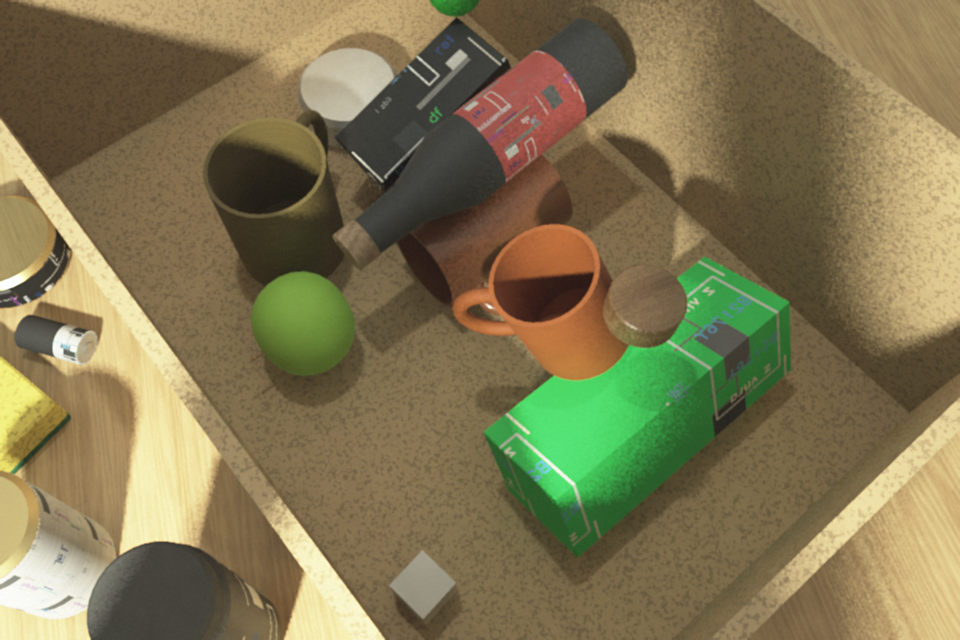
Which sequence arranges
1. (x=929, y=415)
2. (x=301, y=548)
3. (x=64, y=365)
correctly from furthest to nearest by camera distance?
(x=64, y=365), (x=929, y=415), (x=301, y=548)

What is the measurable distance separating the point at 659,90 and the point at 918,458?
344mm

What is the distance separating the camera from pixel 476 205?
0.61 meters

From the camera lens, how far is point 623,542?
593 mm

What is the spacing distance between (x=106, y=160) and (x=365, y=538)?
391 millimetres

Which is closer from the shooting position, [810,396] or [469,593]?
[469,593]

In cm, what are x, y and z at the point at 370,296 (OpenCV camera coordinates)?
(-8.4, -1.8, 67.6)

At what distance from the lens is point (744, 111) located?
581 mm

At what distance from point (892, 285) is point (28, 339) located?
0.60 meters

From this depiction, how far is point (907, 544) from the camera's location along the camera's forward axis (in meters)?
0.59

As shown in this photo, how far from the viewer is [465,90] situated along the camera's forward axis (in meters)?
0.64

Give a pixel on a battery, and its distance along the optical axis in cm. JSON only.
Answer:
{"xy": [56, 339], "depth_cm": 63.6}

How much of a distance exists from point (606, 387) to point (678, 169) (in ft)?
0.70

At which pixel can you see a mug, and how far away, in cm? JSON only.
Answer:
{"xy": [547, 292], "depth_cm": 59.0}

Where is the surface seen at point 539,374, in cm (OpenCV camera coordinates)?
(4.4, 4.0, 64.7)

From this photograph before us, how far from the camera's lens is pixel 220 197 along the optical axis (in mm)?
633

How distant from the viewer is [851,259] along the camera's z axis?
1.915 ft

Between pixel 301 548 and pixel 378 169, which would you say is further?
pixel 378 169

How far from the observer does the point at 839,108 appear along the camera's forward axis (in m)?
0.51
